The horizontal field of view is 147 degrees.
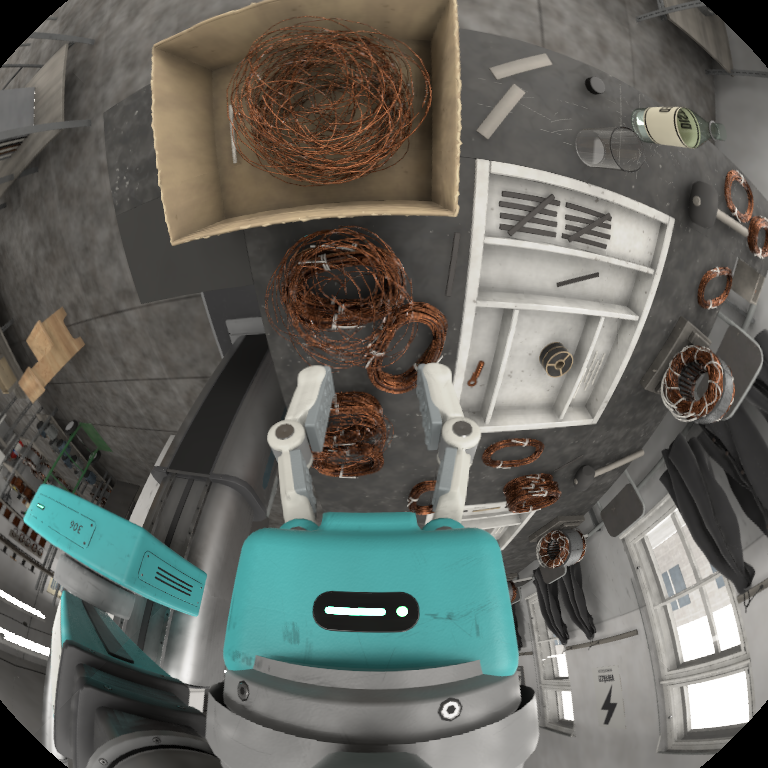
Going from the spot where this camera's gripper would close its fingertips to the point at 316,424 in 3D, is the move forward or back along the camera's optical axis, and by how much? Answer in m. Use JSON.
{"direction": "back", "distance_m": 0.021}

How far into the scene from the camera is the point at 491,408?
0.655m

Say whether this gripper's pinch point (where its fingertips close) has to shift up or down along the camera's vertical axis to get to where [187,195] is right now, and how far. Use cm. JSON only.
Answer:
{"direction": "up", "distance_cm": 24.5}

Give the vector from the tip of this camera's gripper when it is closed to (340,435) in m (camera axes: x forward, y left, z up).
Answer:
(0.524, 0.091, -0.109)

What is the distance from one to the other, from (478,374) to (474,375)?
10 millimetres

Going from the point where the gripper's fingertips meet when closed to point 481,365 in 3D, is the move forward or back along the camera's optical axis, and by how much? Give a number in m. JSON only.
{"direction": "forward", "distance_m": 0.502}

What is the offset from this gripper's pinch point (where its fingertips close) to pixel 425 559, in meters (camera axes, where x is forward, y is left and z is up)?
(-0.069, -0.012, -0.030)

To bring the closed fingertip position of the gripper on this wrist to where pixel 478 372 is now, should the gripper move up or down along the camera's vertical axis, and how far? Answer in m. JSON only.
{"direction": "up", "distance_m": 0.029}

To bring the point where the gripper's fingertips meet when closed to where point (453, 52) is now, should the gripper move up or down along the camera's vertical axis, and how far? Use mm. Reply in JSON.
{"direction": "up", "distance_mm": 323}

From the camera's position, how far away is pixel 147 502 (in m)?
1.406

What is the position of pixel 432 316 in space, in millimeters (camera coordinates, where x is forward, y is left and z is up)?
(478, -79, 111)

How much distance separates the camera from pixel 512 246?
1.392ft

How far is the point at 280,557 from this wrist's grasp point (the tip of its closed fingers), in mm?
78

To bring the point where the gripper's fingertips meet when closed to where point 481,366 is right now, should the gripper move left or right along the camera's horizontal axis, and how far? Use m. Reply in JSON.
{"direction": "right", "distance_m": 0.214}

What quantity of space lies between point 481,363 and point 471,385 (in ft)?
0.230

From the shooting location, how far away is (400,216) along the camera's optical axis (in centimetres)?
39.7

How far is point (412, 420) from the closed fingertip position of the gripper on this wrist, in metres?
0.557

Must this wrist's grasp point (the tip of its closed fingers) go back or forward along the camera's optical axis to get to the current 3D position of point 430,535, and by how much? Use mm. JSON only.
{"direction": "back", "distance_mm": 64}

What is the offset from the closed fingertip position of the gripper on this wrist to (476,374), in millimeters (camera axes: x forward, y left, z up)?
(519, -207, 25)
